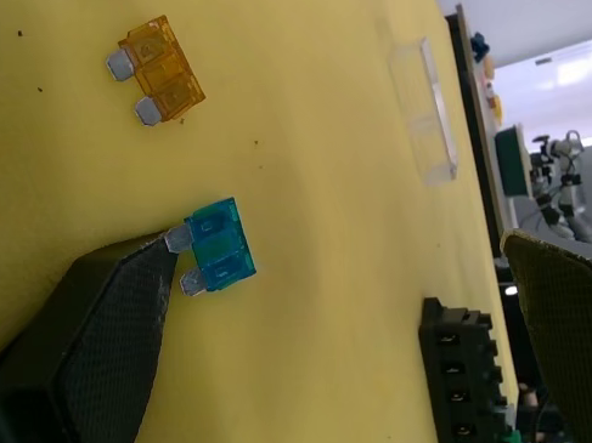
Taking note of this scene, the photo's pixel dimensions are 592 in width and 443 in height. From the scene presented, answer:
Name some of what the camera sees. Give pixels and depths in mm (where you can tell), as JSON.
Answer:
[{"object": "tan fuse", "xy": [156, 69], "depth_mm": 95}, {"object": "teal fuse", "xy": [215, 260], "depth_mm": 100}, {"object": "clear cover", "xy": [424, 112]}]

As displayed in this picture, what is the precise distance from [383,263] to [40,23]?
16.1 cm

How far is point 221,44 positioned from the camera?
12.3 centimetres

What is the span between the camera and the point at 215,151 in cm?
11.1

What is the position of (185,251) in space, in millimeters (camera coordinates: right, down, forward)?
(-23, 6, 100)

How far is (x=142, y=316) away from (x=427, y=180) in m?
0.273

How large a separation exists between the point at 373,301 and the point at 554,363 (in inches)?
4.25

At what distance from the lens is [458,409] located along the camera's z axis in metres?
0.236

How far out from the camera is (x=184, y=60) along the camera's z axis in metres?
0.100

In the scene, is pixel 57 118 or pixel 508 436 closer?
pixel 57 118

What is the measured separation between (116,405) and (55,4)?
6.6cm

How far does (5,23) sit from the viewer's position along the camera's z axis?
0.070 metres

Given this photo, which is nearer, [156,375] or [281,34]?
[156,375]

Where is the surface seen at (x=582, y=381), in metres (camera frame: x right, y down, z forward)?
(0.043, 0.024, 0.072)

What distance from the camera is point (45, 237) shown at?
2.71 inches

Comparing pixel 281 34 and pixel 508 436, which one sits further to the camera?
pixel 508 436

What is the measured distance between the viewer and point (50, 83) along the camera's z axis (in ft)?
0.247

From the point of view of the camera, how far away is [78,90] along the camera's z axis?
80 millimetres
